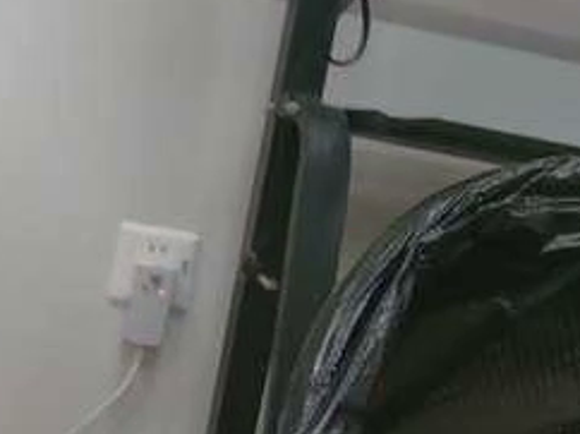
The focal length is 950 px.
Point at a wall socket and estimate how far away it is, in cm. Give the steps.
Location: (145, 245)
Edge pixels: (113, 261), (192, 270)
Size in pixels = sqrt((192 - 113)**2 + (270 - 261)**2) = 80 px
Real size ~ 8.3 cm
Distance = focal length * real size / size in pixels = 950 * 8.3 / 80 = 98.6 cm
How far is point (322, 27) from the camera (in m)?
0.846
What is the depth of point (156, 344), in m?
0.982
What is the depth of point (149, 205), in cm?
99.0
